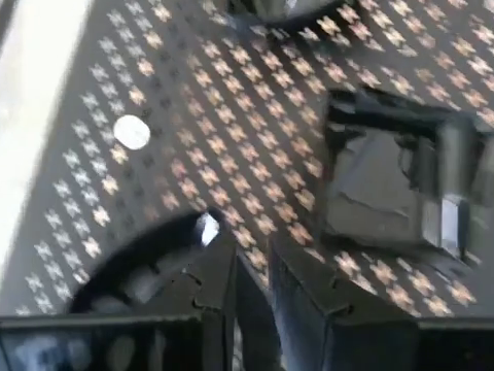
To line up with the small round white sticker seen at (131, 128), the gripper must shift left.
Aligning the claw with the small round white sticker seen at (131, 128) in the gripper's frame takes 6 cm left and 3 cm up.
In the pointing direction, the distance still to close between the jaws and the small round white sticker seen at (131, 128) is 7 cm.
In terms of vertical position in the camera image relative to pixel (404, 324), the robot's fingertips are further up.
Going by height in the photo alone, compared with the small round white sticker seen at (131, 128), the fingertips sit lower.
